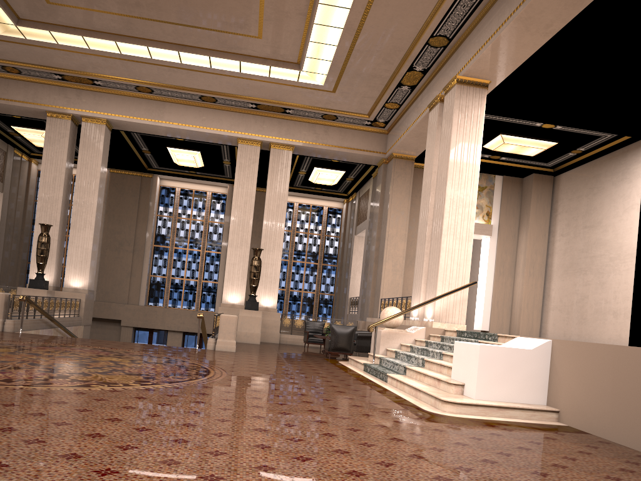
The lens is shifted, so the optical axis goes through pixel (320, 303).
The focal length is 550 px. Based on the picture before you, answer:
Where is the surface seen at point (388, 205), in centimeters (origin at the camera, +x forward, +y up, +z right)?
(1750, 313, 215)

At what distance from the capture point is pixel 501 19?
9957mm

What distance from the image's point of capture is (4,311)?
1165cm

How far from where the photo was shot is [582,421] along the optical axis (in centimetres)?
604

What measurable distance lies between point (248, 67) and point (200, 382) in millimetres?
10517

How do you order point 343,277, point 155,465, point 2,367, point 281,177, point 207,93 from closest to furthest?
point 155,465 < point 2,367 < point 207,93 < point 281,177 < point 343,277

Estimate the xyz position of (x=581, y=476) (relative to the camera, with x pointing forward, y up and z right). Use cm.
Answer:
(395, -124, 187)

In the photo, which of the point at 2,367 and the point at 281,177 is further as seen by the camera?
the point at 281,177

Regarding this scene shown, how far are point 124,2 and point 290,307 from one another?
14.9 m

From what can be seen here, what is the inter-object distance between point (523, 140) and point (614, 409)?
11610 mm

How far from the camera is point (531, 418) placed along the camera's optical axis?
645cm

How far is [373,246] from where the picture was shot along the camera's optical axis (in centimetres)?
1836

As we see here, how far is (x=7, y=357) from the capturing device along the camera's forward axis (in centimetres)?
749

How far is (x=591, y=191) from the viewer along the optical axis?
1619cm

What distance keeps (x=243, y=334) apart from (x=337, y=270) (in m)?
10.2

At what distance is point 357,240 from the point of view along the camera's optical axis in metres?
22.9

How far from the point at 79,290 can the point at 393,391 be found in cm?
1240

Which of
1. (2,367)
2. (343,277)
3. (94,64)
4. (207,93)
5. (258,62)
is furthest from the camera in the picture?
(343,277)

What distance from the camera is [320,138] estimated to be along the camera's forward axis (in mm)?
17708

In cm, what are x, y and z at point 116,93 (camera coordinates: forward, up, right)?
(1686, 644, -623)

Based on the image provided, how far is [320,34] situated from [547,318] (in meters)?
11.2

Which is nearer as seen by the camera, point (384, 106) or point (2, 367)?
point (2, 367)

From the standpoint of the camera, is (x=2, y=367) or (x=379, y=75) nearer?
(x=2, y=367)
